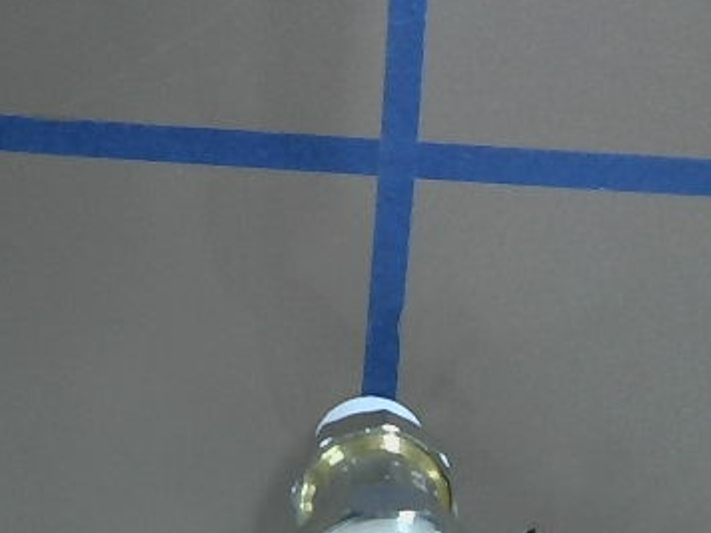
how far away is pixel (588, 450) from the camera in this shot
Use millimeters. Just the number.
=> 264
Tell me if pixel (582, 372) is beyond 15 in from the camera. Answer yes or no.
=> no
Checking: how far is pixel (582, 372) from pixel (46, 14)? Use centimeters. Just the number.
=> 17.6
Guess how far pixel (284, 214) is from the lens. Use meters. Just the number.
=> 0.252
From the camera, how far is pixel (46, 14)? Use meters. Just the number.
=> 0.243
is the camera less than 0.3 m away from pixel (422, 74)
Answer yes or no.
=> yes
